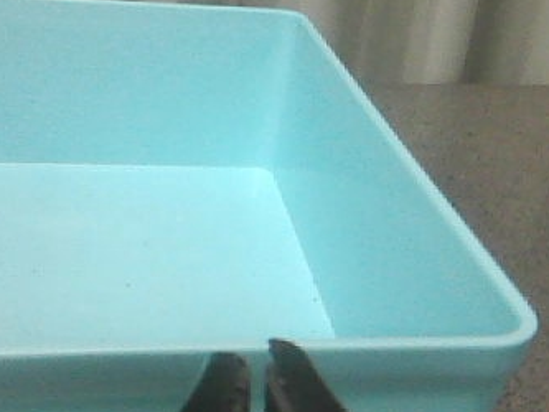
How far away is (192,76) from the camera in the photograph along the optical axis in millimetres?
471

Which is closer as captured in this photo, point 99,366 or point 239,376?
point 239,376

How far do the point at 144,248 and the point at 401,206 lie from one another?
165 mm

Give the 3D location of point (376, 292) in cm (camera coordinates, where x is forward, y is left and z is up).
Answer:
(31.7, -4.0, -3.4)

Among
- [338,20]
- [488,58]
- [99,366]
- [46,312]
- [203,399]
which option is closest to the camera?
[203,399]

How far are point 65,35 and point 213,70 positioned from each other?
0.09 meters

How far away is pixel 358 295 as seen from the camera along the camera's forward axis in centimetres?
33.8

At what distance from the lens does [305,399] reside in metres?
0.10

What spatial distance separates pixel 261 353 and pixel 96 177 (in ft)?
1.02

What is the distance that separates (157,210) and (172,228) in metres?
0.02

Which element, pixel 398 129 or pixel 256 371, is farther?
pixel 398 129

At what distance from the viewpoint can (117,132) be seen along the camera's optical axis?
48.0 cm

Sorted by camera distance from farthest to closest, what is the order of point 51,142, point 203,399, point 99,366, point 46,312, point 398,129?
1. point 398,129
2. point 51,142
3. point 46,312
4. point 99,366
5. point 203,399

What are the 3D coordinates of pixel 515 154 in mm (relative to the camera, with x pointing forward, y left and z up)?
(595, -174, 38)

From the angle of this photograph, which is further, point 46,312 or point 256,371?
point 46,312

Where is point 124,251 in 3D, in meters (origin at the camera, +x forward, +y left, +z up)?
(0.409, 0.076, -0.023)

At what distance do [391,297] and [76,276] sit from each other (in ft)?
0.53

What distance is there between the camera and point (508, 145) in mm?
610

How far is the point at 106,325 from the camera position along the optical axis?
13.96 inches

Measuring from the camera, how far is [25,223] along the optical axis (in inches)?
16.65

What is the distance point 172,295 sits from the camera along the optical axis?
14.96 inches

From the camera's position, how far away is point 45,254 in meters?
0.40

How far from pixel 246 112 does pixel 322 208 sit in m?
0.12
